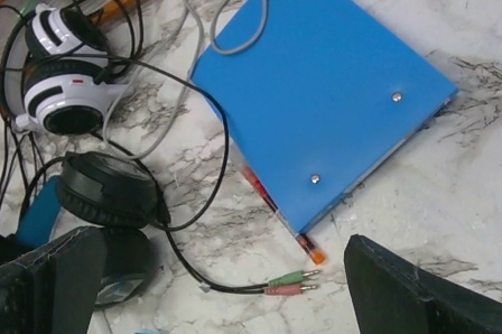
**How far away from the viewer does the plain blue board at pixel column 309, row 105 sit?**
~375 mm

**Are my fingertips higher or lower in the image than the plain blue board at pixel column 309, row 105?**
lower

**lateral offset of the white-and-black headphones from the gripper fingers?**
left 174 mm

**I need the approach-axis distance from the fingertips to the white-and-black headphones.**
~299 mm

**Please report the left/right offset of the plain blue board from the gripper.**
right 71 mm

